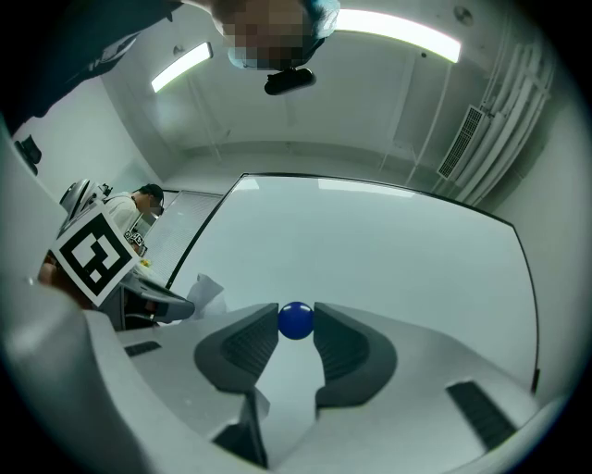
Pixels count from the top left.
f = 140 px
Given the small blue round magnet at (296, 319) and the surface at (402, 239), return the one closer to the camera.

the small blue round magnet at (296, 319)

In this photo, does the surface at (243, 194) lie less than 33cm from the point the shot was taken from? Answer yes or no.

no

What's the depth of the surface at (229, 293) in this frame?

26.8cm

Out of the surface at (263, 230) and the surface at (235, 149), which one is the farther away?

the surface at (235, 149)

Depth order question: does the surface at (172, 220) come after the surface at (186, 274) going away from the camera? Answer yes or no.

yes

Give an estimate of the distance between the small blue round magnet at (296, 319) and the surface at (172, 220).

236.0cm

